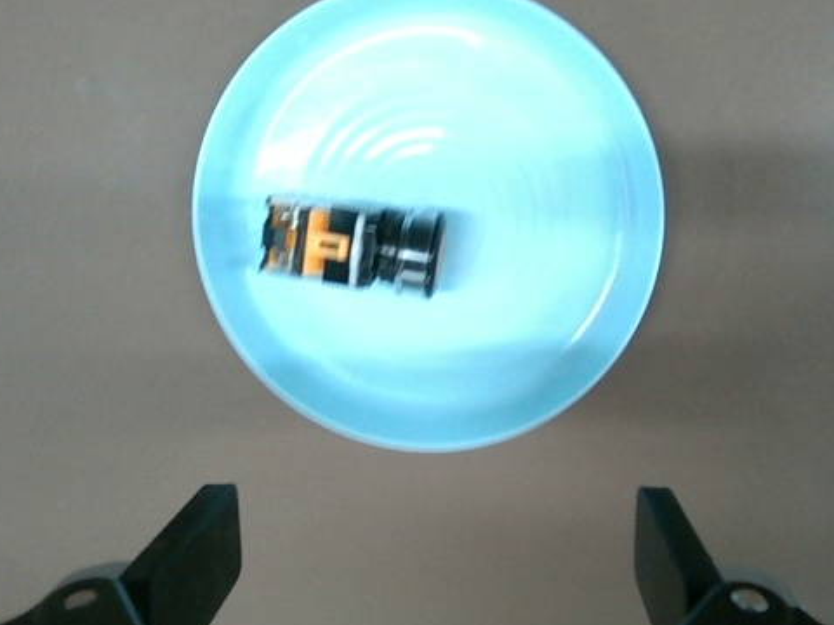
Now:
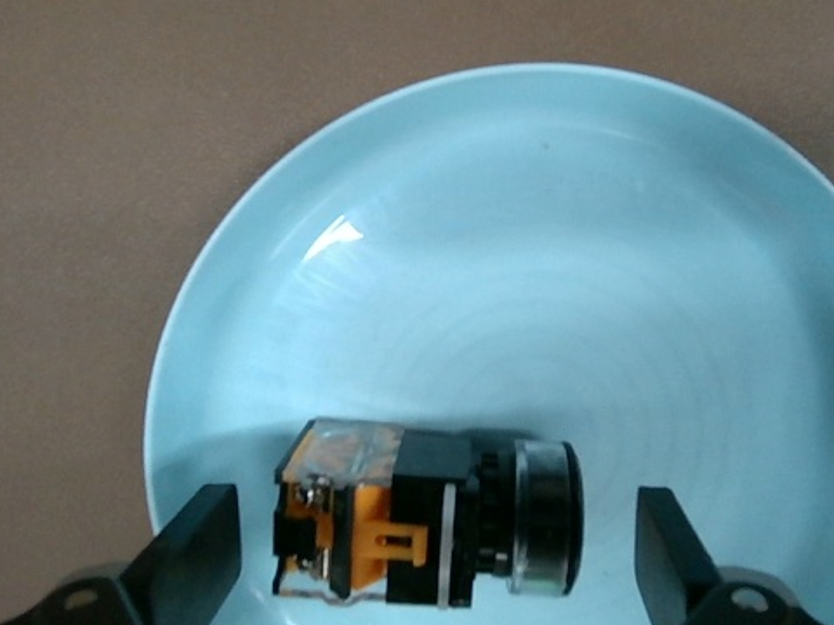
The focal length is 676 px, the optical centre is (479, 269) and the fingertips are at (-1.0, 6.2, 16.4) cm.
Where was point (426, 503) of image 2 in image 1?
[348, 223]
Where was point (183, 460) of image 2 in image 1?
[216, 204]
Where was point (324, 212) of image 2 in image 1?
[308, 63]
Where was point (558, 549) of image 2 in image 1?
[422, 262]
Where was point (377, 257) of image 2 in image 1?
[340, 95]
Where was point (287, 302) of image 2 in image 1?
[284, 118]
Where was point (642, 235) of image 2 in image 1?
[504, 91]
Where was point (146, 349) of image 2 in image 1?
[199, 136]
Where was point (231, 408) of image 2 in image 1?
[247, 179]
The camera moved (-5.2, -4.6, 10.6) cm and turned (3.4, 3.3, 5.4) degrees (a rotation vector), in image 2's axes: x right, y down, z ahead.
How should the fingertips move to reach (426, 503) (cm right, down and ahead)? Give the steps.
Same point in image 1: (348, 223)
Lens distortion: small
Without the rotation = (348, 223) rotated by (-3.4, -3.3, -5.4) degrees = (305, 277)
Parallax in y = 277 - 503 = -226 px
Pixels from centre = 277 - 269 = 8 px
Depth = (focal length · move down - pixels from centre · move ahead) / parallax = (676 · (-4.6) - 8 · 10.6) / (-226) = (-3109.6 - 84.8) / (-226) = -3194.4 / (-226) = 14.1 cm
Right of the camera = (x - centre x) · depth / focal length = (426 - 479) · 14.1 / 676 = -1.1 cm
Down from the camera = (y - centre y) · depth / focal length = (503 - 269) · 14.1 / 676 = 4.9 cm
From the fingertips = (right, down, depth) - fingertips = (-1.1, 4.9, 14.1) - (-1.0, 6.2, 16.4) = (-0.1, -1.3, -2.3) cm
Would the fingertips close on that exact spot? maybe
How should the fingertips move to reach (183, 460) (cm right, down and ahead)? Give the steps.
Same point in image 1: (216, 204)
Lens distortion: small
Without the rotation = (216, 204) rotated by (-3.4, -3.3, -5.4) degrees = (168, 271)
Parallax in y = 271 - 460 = -189 px
Pixels from centre = 271 - 269 = 2 px
Depth = (focal length · move down - pixels from centre · move ahead) / parallax = (676 · (-4.6) - 2 · 10.6) / (-189) = (-3109.6 - 21.2) / (-189) = -3130.8 / (-189) = 16.6 cm
Right of the camera = (x - centre x) · depth / focal length = (183 - 479) · 16.6 / 676 = -7.3 cm
Down from the camera = (y - centre y) · depth / focal length = (460 - 269) · 16.6 / 676 = 4.7 cm
From the fingertips = (right, down, depth) - fingertips = (-7.3, 4.7, 16.6) - (-1.0, 6.2, 16.4) = (-6.3, -1.5, 0.2) cm
Would the fingertips close on that exact spot? no
